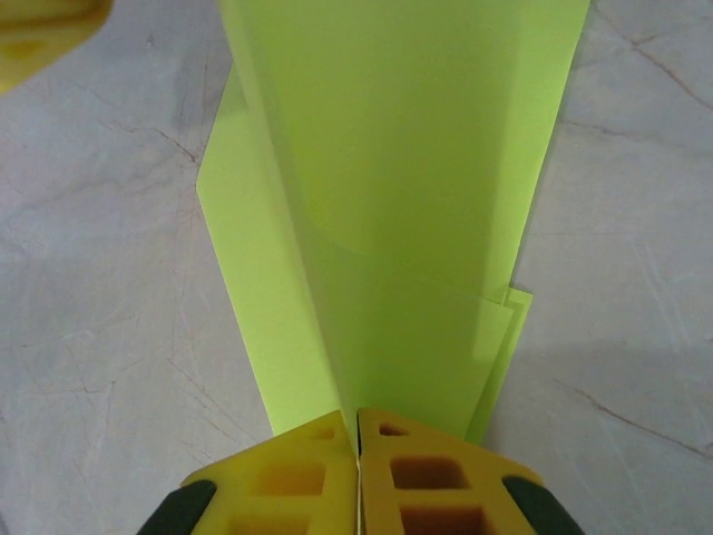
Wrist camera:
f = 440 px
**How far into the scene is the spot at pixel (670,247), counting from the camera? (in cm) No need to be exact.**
approximately 7cm

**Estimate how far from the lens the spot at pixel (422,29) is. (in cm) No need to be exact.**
approximately 10cm

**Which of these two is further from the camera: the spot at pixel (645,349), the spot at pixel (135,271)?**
the spot at pixel (135,271)

